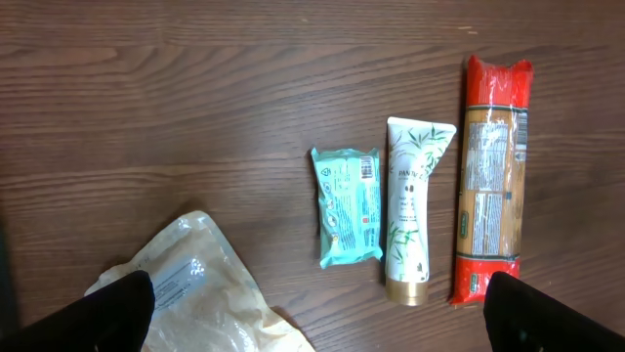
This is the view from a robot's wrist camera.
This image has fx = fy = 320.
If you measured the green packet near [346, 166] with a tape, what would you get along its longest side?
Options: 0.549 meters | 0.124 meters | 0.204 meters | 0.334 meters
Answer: 0.124 meters
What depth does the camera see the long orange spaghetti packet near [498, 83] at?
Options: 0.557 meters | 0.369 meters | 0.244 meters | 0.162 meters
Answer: 0.369 meters
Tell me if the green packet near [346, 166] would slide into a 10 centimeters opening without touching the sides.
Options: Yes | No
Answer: Yes
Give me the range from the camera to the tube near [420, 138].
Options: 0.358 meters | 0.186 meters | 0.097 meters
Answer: 0.358 meters
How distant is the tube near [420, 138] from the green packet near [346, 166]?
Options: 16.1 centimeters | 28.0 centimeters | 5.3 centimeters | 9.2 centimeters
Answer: 9.2 centimeters
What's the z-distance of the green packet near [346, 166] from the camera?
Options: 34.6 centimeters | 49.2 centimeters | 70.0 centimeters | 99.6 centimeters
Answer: 34.6 centimeters
